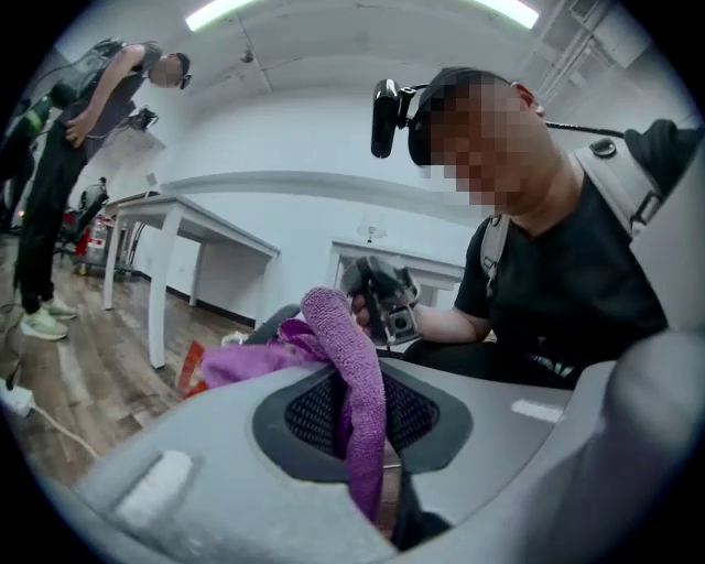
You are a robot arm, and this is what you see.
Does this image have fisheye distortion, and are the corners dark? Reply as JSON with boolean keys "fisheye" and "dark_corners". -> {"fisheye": true, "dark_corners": true}
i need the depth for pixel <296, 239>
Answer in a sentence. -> Pixel <296, 239> is at a depth of 1.347 meters.
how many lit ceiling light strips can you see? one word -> Two
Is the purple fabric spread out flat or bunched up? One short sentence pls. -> The purple fabric is bunched up.
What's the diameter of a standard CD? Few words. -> 12 cm
